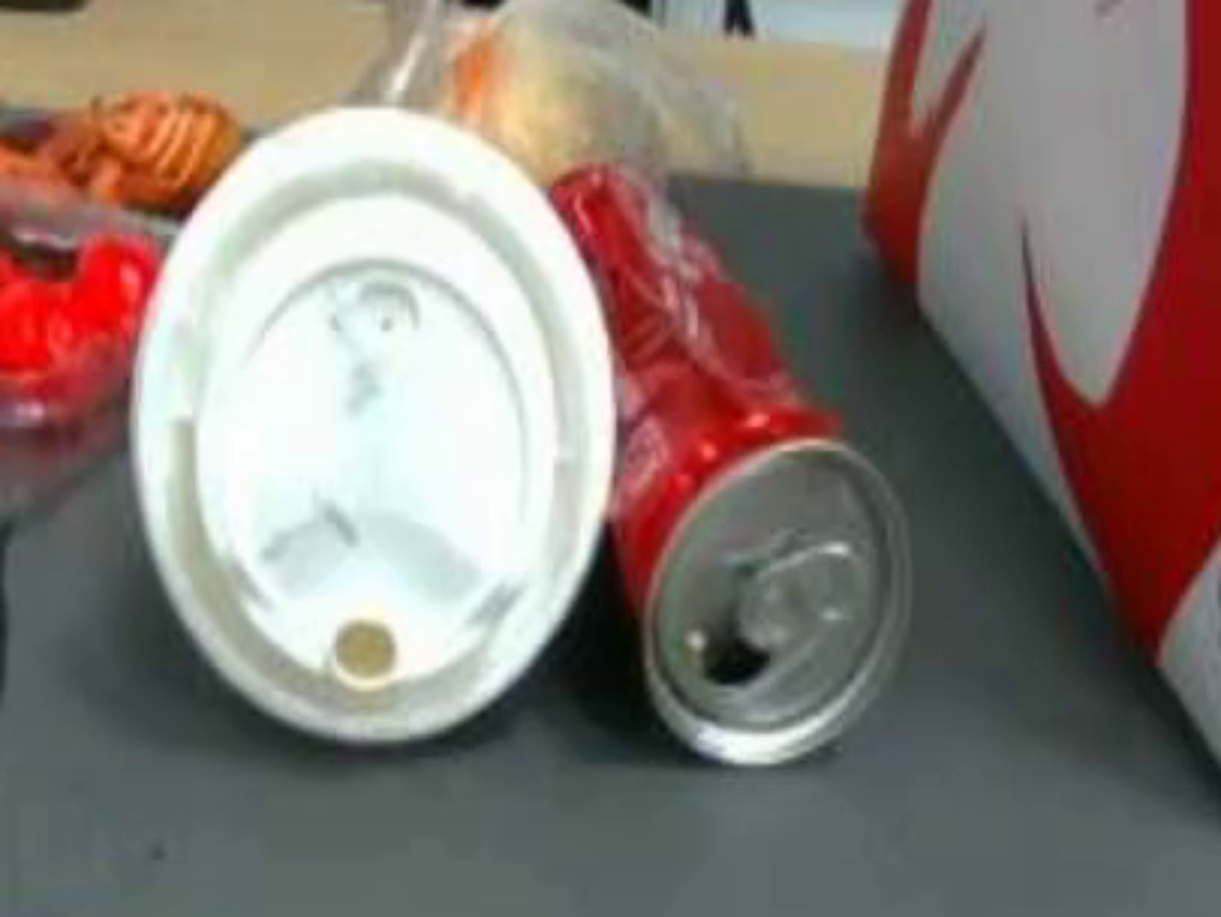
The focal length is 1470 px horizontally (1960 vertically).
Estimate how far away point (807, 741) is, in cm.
28.7
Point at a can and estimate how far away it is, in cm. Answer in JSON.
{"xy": [756, 524], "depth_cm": 27.1}
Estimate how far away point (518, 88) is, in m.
0.491
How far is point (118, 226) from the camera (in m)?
0.408
